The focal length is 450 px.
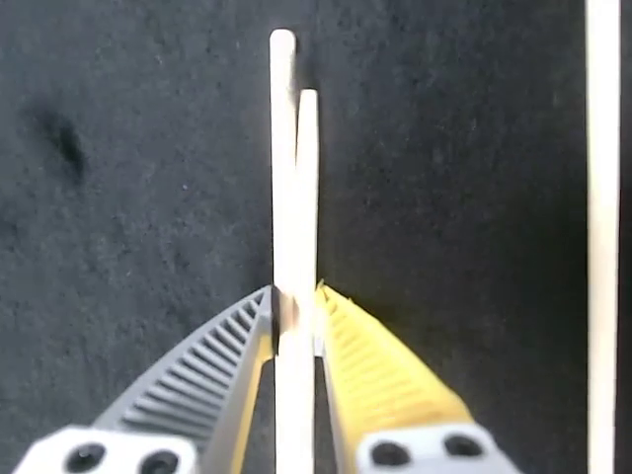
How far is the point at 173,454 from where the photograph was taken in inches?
2.79

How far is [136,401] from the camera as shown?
8.5 centimetres

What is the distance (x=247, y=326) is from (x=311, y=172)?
4.7cm

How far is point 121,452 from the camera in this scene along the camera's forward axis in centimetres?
7.0

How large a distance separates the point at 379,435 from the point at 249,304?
0.05m

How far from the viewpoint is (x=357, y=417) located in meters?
0.08

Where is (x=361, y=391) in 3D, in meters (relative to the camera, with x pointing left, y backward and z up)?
(-0.011, -0.091, -0.032)

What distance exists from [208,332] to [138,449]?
0.119ft

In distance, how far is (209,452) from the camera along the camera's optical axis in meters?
0.08

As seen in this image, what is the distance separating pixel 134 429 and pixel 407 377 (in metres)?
0.05

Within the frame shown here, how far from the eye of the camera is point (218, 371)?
0.309ft

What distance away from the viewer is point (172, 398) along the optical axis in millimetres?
86

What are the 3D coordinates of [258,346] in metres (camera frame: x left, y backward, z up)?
(0.011, -0.109, -0.028)

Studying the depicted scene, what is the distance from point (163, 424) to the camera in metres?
0.08

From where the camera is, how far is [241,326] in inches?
4.41

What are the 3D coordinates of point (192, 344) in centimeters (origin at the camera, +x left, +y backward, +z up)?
(2.5, -10.1, -2.5)
